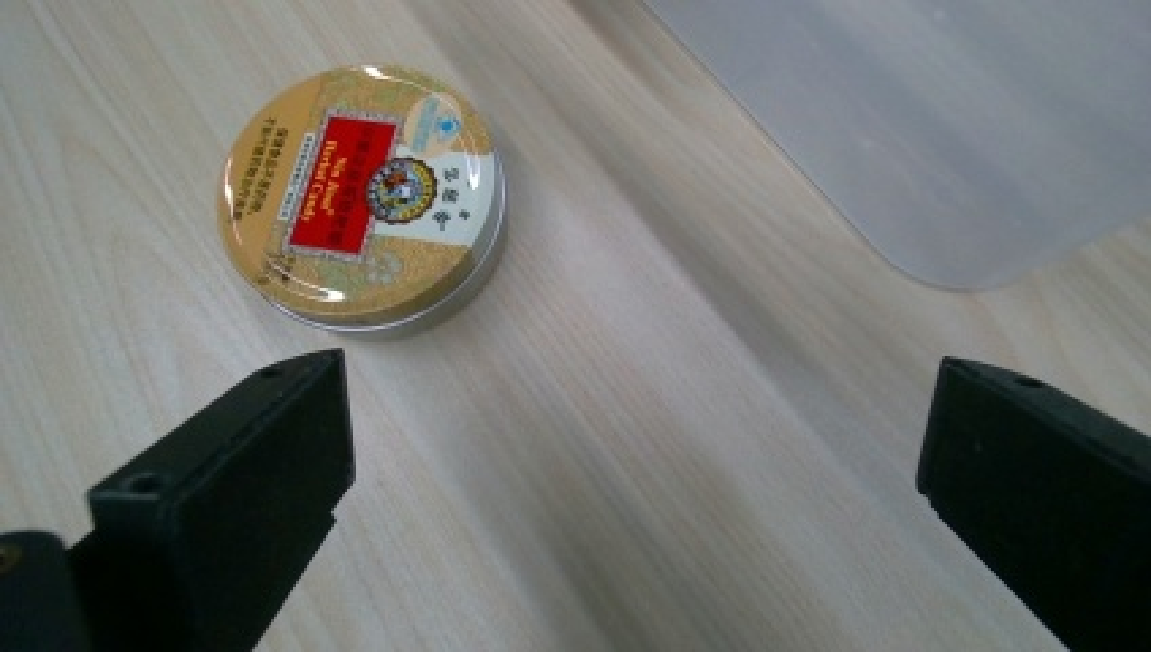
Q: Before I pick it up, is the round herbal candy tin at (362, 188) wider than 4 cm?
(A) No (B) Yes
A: (B) Yes
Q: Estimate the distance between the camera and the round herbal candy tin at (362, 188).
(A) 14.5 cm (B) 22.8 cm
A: (A) 14.5 cm
